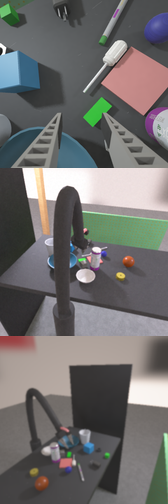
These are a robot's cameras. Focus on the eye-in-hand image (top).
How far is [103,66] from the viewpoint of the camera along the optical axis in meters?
0.171

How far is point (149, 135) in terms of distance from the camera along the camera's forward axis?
0.155 metres

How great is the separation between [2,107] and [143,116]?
0.849 feet

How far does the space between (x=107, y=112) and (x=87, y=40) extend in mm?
133

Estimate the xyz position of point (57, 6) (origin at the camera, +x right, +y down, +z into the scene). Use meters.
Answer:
(-0.048, -0.139, 0.181)

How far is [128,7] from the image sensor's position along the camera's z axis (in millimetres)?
194

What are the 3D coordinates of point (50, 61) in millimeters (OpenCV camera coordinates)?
(-66, -45, 198)

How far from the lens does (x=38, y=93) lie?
192 mm

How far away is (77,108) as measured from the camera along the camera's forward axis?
0.180 meters

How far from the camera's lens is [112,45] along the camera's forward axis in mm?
188

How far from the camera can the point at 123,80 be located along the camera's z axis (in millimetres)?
171

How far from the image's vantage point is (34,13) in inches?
8.58

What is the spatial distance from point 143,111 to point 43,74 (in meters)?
0.182

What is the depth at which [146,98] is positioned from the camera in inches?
6.44

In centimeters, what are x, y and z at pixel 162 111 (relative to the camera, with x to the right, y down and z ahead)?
(9.9, 3.5, 14.1)
